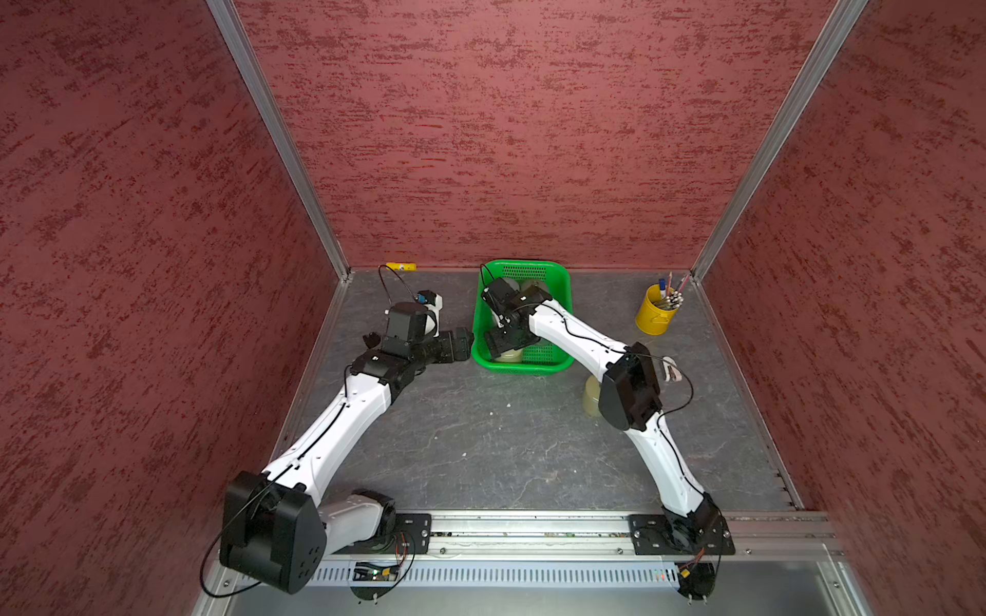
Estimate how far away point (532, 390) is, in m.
0.96
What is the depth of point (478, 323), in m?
0.98
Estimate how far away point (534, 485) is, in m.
0.82
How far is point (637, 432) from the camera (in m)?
0.61
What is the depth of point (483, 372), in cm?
99.6
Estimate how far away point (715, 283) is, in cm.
119.3
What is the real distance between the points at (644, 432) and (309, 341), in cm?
94.3
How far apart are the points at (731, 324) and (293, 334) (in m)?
1.24
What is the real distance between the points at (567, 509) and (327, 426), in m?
0.56
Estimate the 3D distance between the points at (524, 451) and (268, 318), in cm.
67.9
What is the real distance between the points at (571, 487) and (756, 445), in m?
0.46
